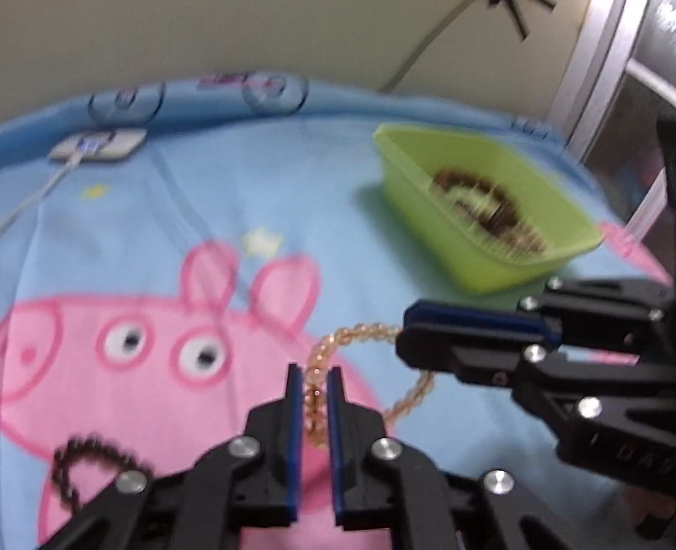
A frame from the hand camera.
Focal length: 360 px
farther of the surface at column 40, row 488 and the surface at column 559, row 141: the surface at column 559, row 141
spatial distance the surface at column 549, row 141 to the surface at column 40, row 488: 0.737 m
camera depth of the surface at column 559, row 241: 0.294 m
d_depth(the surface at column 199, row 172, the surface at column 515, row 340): 0.172 m
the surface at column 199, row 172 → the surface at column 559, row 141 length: 0.600 m
